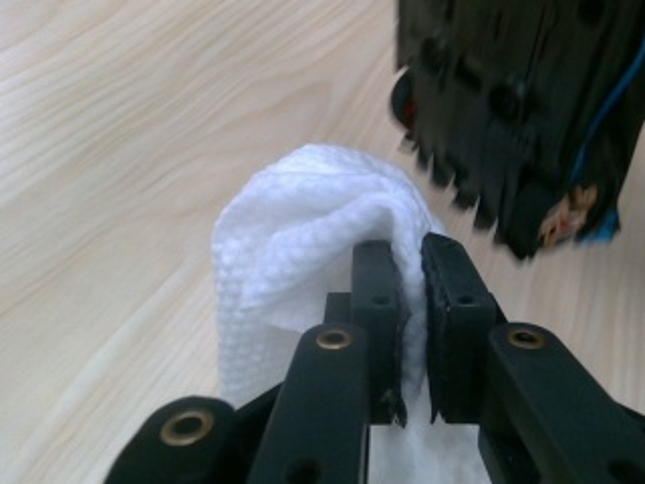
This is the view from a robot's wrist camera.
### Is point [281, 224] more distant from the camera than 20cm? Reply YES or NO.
NO

